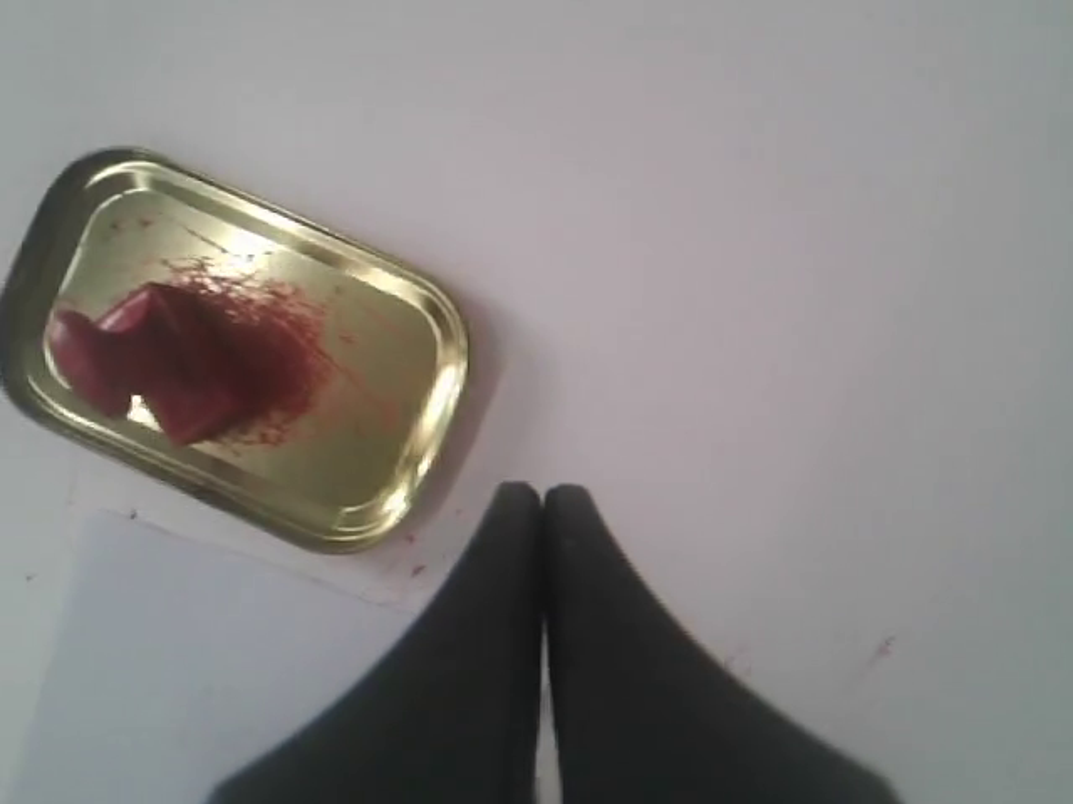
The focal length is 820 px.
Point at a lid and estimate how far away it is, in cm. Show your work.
Pixel: (389, 335)
Edges: (169, 483), (291, 215)
Apparent size = √((291 - 169)² + (483 - 215)²) = 294 px
Real size ≈ 8.4 cm
Distance from the camera = focal length · real size / apparent size = 820 · 8.4 / 294 = 23.4 cm
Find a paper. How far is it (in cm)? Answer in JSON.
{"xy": [202, 670], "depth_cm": 23.7}
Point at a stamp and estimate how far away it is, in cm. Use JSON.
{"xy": [148, 360], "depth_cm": 22.4}
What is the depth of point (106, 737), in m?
0.239
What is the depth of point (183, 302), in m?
0.235
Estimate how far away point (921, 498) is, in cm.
21.6
